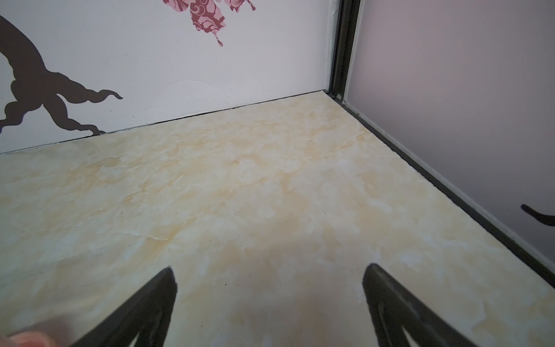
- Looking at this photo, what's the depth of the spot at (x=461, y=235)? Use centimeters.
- 18.8 cm, roughly.
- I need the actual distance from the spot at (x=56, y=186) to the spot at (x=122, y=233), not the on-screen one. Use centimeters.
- The distance is about 16.7 cm.
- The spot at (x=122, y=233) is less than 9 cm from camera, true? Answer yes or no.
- No
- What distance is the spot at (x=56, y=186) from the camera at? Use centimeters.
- Maybe 28.8 cm.
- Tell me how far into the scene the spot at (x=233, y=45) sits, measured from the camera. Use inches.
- The camera is 16.2 in from the spot at (x=233, y=45).
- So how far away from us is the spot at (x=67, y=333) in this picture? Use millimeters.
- 158 mm or so.
